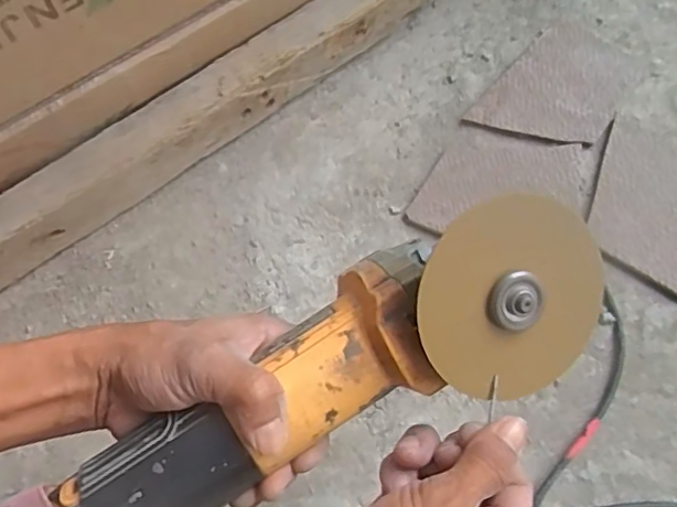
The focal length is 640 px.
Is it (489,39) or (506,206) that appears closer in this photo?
(506,206)

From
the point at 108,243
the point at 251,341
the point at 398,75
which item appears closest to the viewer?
the point at 251,341

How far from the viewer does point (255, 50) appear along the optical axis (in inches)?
22.88

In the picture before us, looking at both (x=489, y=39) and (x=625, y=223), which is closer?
(x=625, y=223)

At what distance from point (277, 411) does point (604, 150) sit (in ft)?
1.516

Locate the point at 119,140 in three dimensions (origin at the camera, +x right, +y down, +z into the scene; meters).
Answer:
(-0.186, -0.096, 0.546)

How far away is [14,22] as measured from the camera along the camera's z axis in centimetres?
40.9

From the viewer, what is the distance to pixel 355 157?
0.613 meters

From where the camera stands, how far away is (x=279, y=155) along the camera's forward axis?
2.033 feet

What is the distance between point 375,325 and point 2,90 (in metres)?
0.321

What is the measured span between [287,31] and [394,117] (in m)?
0.133

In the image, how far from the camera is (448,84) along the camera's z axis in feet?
2.149

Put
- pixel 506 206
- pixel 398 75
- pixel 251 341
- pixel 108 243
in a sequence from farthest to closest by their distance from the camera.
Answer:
pixel 398 75
pixel 108 243
pixel 251 341
pixel 506 206

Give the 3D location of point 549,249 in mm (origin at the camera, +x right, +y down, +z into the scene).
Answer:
(100, -2, 305)

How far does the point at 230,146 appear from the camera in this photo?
622mm

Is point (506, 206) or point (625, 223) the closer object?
point (506, 206)

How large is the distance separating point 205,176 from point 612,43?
1.460ft

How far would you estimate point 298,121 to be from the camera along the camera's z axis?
637mm

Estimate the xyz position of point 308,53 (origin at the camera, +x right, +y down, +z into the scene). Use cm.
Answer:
(-2.8, -18.2, 58.6)

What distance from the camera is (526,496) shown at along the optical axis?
0.309 m

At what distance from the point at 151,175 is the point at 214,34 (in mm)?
134

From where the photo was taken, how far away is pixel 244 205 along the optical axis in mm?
600

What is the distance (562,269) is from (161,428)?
209 millimetres
